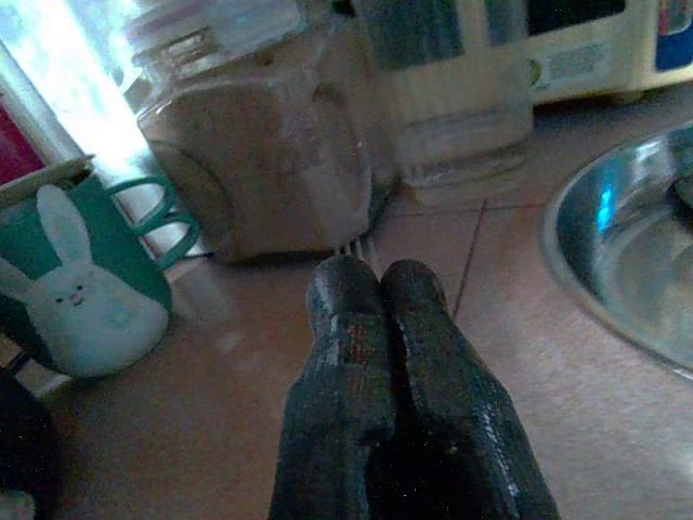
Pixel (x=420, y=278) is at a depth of 9.0cm.
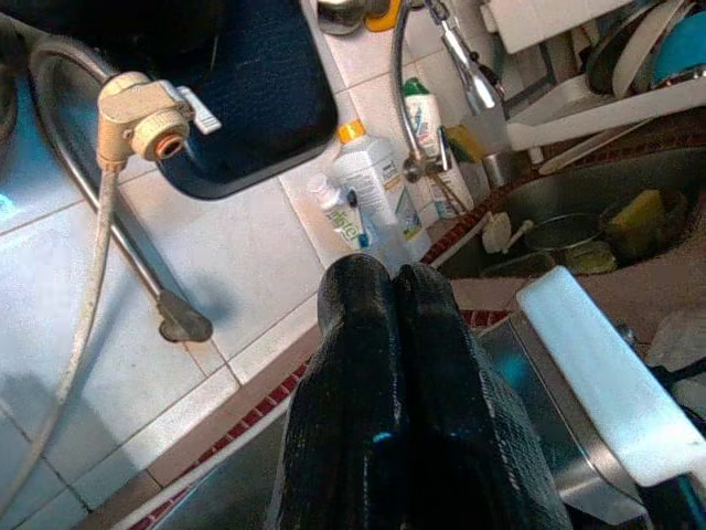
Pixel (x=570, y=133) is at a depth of 77.5cm.
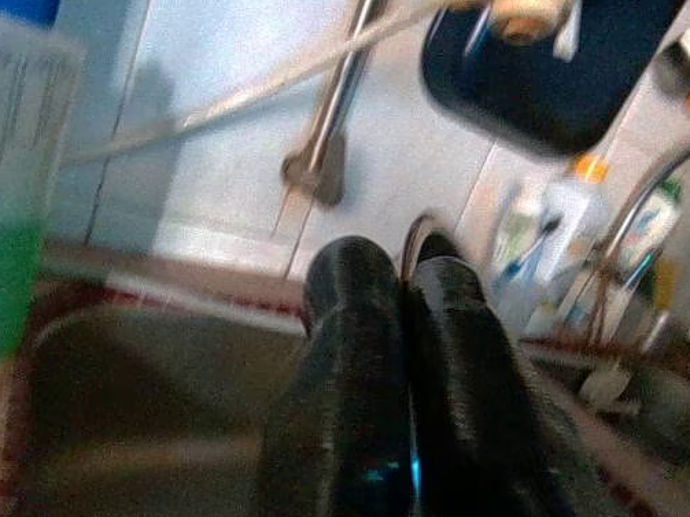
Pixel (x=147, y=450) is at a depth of 45.5cm.
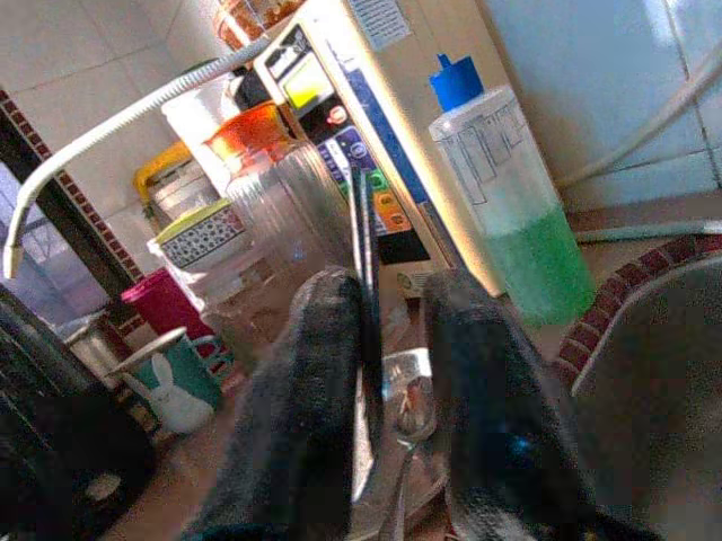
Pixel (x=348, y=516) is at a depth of 6.4cm.
